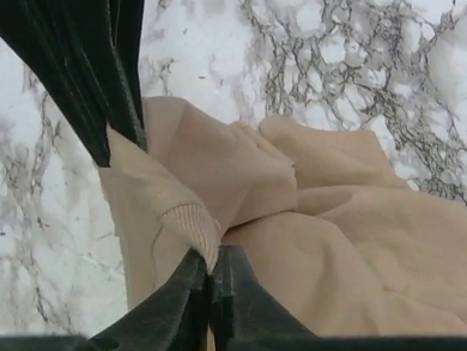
Along the approach direction, how far is the beige fabric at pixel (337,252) past the fingertips?
Answer: About 7.4 cm
How far sideways must you move the gripper to be aligned with the beige fabric?
Answer: Right 6.9 cm
